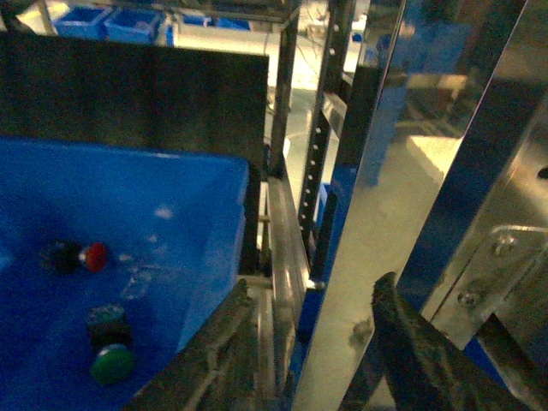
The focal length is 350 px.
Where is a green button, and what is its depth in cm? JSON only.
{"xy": [113, 366], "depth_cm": 31.4}
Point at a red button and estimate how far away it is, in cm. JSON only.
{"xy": [96, 256], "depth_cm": 43.1}
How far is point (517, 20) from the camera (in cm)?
10.5
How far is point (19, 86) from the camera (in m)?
0.370
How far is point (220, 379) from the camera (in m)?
0.070
